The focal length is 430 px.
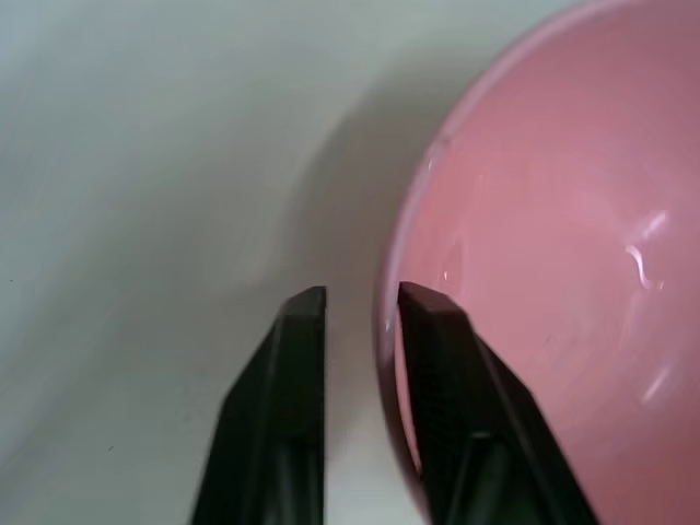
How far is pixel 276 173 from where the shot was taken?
12.8cm

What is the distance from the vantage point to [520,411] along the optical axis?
64 mm

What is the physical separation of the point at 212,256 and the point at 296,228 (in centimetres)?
2.6

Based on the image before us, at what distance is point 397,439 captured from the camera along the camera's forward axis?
80mm

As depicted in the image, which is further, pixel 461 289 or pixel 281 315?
pixel 461 289

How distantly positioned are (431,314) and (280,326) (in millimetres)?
26

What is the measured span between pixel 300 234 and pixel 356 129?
0.120ft

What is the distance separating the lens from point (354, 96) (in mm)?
132

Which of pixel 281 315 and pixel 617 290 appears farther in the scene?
pixel 617 290

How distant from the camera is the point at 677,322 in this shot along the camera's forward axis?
0.130 metres

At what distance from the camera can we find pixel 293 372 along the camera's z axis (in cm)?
6.6

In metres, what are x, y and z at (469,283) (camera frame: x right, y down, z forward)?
(0.034, 0.006, 0.117)

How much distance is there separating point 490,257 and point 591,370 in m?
0.052

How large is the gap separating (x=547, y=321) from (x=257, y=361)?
9.4 centimetres

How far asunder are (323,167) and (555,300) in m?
0.079

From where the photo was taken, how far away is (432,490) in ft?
0.232

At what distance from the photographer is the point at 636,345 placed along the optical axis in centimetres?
13.2

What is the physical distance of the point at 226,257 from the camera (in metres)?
0.127

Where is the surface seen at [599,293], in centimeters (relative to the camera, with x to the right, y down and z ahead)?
(7.8, 1.0, 13.0)

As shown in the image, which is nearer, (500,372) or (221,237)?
(500,372)

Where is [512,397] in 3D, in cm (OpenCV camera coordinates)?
(2.6, 2.1, 6.5)
